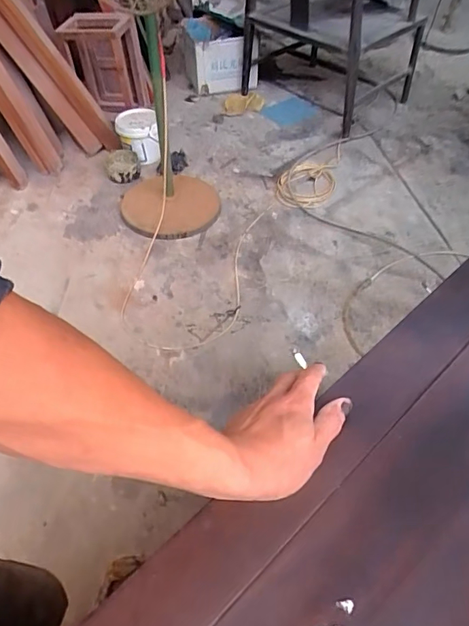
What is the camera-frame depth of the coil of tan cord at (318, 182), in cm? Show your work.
Opposite edges: (276, 184), (335, 184)
Real span across the view ≈ 23.2 cm
Span in pixels = 335 - 276 = 59 px
Focal length ≈ 480 px
Depth = focal length · real span / span in pixels = 480 · 23.2 / 59 = 188.7 cm
